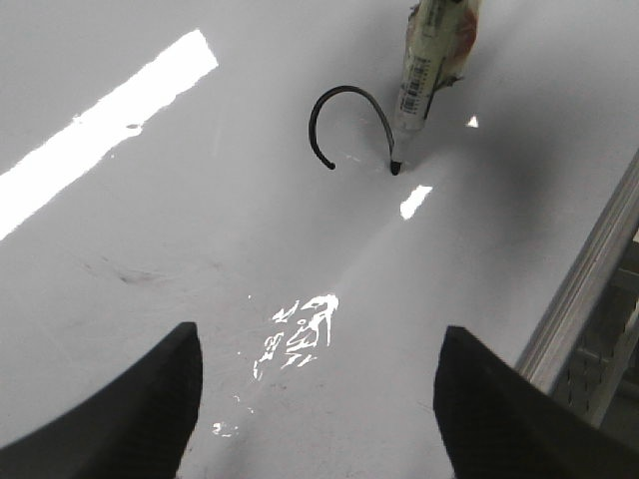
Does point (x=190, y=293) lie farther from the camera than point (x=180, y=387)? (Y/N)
Y
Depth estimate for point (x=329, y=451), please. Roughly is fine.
179 mm
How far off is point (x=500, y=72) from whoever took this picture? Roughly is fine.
268 mm
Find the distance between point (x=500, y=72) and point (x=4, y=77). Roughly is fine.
233 mm
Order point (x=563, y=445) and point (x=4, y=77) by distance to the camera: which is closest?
point (x=563, y=445)
